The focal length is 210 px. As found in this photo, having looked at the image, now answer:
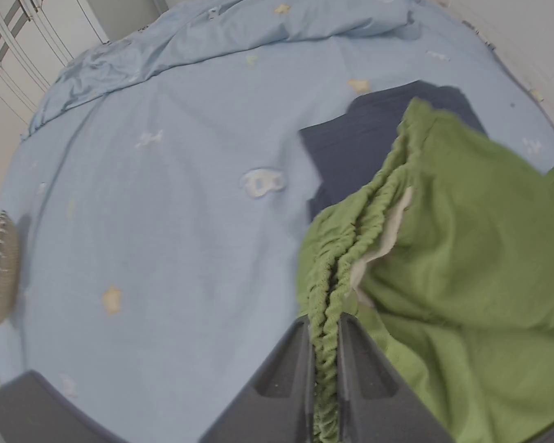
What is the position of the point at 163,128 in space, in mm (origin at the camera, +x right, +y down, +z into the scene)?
(-187, -144, 310)

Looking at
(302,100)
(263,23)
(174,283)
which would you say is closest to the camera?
(174,283)

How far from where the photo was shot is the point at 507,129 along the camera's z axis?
0.598ft

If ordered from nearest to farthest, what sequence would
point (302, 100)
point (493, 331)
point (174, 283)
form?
point (493, 331)
point (174, 283)
point (302, 100)

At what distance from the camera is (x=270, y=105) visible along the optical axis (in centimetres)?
27.5

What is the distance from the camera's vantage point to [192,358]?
18.4 centimetres

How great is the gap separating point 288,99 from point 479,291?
12.49 inches

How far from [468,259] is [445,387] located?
11.3cm

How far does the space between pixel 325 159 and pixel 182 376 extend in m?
0.268

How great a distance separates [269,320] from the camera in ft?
0.596

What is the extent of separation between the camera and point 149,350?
196 mm

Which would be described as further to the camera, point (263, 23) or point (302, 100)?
point (263, 23)

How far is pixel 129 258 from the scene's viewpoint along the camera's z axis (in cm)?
23.8

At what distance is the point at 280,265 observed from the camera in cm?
19.7

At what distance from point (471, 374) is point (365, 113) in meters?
0.295

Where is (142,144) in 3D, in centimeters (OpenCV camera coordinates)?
(-22.2, -11.9, 30.9)

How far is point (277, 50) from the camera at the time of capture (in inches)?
13.41

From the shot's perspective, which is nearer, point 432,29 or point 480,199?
point 480,199

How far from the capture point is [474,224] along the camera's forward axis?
142 millimetres

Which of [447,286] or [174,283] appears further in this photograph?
[174,283]

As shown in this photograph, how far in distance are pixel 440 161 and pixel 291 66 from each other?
0.947ft

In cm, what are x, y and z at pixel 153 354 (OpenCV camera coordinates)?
(-13.5, 13.9, 19.4)

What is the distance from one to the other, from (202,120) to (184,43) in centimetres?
27.1
